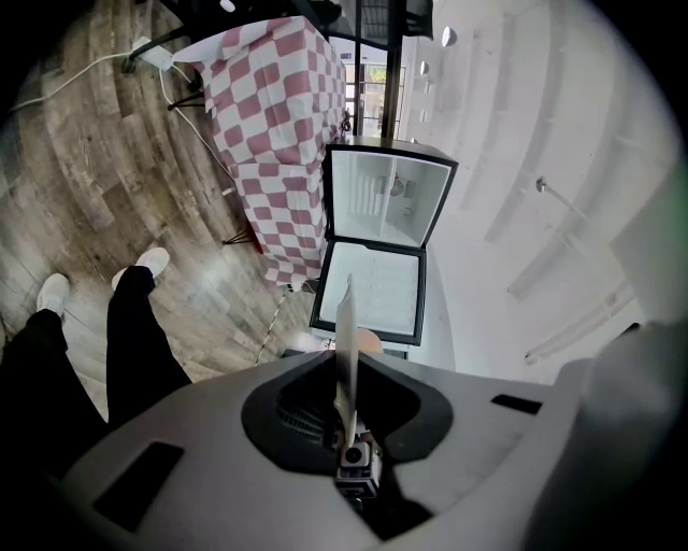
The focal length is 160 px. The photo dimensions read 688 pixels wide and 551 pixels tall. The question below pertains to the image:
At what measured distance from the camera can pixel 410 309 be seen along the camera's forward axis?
2.083 feet

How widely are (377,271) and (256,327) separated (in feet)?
4.62

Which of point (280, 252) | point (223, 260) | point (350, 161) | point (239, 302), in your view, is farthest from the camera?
point (239, 302)

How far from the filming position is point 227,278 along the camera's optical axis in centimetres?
104.7

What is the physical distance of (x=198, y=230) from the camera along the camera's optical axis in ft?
2.44

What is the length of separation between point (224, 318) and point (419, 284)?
1.32 m

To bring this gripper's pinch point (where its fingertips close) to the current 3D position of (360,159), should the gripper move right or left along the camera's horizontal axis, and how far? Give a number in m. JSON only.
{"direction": "right", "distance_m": 0.067}

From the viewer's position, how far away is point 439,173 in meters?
0.51

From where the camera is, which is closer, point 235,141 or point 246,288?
point 235,141

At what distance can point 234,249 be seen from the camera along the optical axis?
3.562 ft

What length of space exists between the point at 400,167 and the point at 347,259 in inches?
19.53

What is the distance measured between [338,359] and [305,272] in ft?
2.64

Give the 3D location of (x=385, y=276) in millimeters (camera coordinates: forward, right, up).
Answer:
(688, 177, -11)

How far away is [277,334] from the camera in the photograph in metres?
1.95

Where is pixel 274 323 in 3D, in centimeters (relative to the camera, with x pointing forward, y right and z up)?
(183.3, -84.4, -60.4)

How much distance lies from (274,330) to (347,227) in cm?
165.3

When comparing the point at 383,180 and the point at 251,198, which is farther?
the point at 383,180

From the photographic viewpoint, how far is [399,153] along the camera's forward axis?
1.479 ft

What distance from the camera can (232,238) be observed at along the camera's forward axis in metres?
1.01

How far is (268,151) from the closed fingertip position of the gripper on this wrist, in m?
0.61

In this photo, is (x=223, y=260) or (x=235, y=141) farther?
(x=223, y=260)

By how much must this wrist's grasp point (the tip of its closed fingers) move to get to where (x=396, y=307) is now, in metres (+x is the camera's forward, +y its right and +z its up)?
(0.533, 0.205, -0.085)

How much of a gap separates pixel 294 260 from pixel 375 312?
1.597ft

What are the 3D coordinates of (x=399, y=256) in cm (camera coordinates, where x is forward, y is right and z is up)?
(71.0, 24.8, 7.7)

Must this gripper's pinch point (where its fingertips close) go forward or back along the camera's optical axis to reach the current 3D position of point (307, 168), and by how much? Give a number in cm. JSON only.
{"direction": "forward", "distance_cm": 35.0}

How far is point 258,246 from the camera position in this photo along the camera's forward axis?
1.37 meters

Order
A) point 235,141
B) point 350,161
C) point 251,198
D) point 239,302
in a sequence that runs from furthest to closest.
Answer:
1. point 239,302
2. point 350,161
3. point 251,198
4. point 235,141
